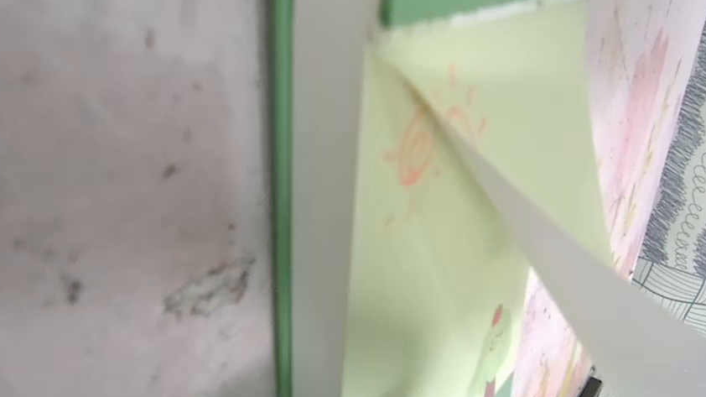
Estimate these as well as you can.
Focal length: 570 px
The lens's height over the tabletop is 5.3cm.
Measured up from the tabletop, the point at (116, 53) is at 0.0cm.
